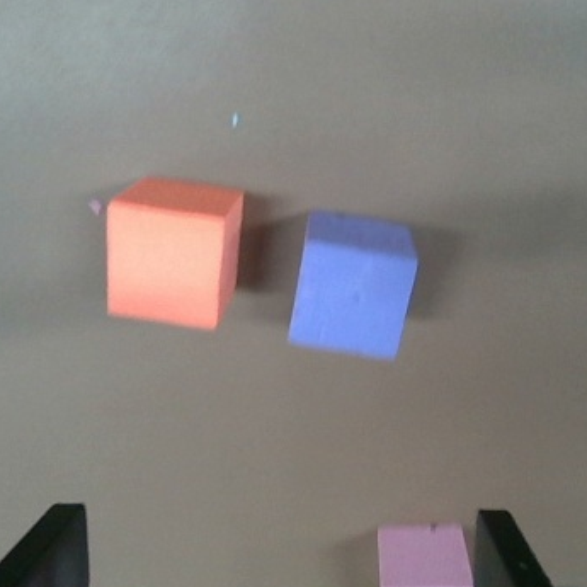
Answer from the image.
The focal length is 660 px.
If columns are counted from the image's right edge, is the orange block @ 172,230's column number minus the pink block @ 426,579's positive or negative?
A: negative B: positive
=> B
For someone opposite the camera, to bring the purple block @ 358,269 closer to the orange block @ 172,230, should I say move it to your right or left?
A: right B: left
=> A
